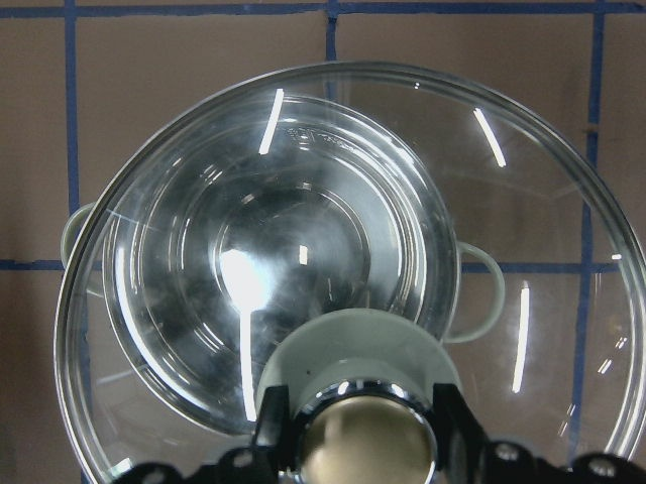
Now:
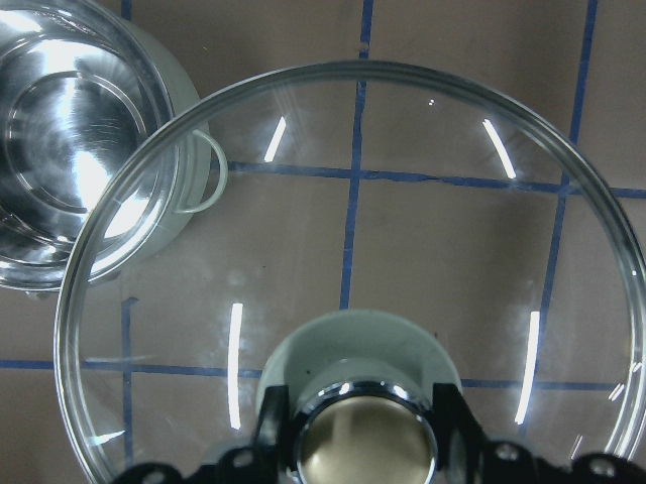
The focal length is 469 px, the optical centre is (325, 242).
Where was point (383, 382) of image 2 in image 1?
moved
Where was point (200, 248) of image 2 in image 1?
hidden
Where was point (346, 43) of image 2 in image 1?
[573, 125]
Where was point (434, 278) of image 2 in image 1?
out of view
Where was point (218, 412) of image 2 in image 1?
out of view
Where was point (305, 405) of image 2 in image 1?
moved
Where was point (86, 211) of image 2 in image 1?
hidden
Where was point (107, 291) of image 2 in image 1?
hidden
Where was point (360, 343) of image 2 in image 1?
moved
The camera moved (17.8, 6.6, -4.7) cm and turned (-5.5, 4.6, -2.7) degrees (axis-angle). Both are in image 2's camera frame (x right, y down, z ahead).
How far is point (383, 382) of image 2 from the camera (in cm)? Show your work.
Same point in image 1: it moved, so can't triangulate
Depth: about 13.6 cm
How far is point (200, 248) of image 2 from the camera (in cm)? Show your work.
Same point in image 1: hidden, so can't triangulate
Depth: about 49.8 cm
